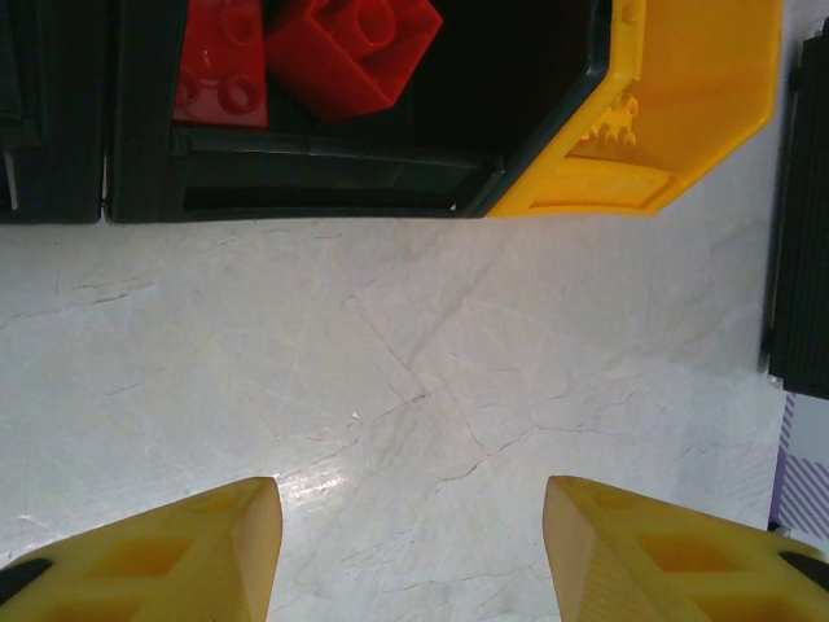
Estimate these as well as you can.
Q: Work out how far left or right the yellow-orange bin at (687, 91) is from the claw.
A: 12.3 centimetres to the right
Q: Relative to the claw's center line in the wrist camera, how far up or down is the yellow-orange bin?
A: 6.3 centimetres up
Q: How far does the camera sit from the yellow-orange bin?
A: 22.2 centimetres
